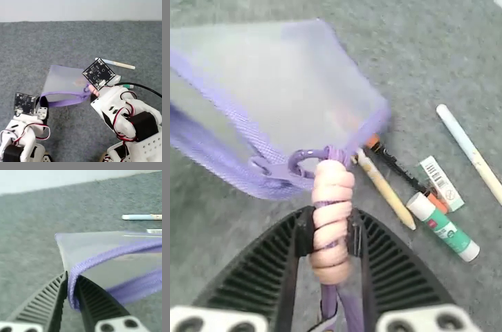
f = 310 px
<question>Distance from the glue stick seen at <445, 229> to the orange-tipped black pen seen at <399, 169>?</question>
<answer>7.4 cm</answer>
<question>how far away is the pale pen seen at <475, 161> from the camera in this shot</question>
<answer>33.0 cm</answer>
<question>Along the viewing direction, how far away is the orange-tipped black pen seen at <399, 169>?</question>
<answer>31.5 cm</answer>
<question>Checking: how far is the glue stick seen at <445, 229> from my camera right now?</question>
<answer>29.4 cm</answer>
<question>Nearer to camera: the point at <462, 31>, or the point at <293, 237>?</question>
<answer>The point at <293, 237></answer>
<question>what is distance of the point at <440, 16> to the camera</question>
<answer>38.4 cm</answer>
